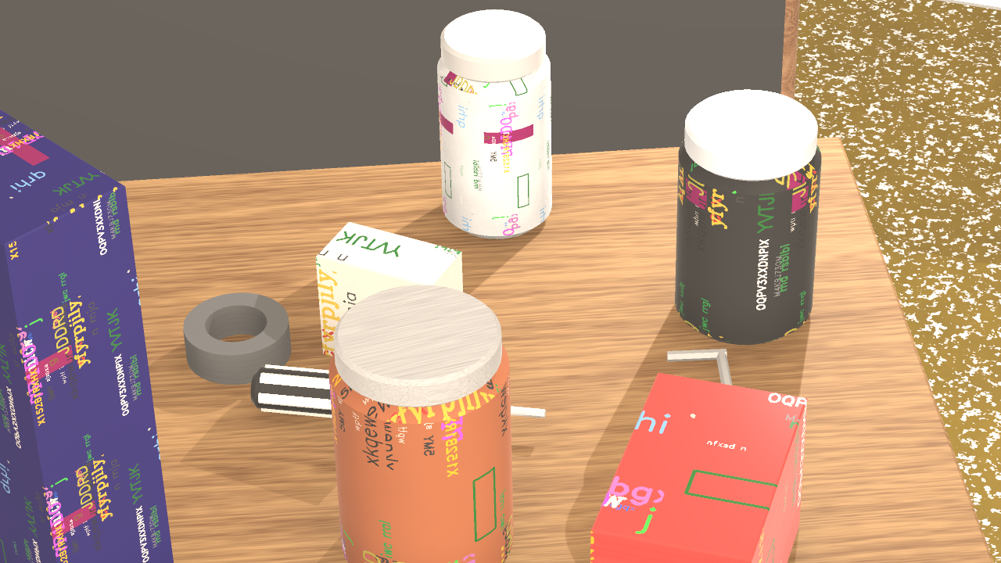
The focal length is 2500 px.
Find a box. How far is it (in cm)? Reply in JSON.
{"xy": [706, 478], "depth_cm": 109.1}
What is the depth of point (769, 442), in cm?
111.0
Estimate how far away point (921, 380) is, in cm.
127.1
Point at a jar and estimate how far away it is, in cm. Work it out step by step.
Position in the image: (495, 123)
Opposite edges: (492, 9), (497, 238)
Size in the image = √((497 - 492)² + (238 - 9)²) = 229 px
Real size ≈ 12.5 cm
Distance = focal length × real size / size in the image = 2500 × 12.5 / 229 = 136.5 cm
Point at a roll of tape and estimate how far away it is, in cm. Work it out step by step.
Position in the image: (234, 321)
Opposite edges: (185, 343), (289, 334)
Size in the image = √((289 - 185)² + (343 - 334)²) = 104 px
Real size ≈ 5.3 cm
Distance = focal length × real size / size in the image = 2500 × 5.3 / 104 = 127.4 cm
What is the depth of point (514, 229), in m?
1.373
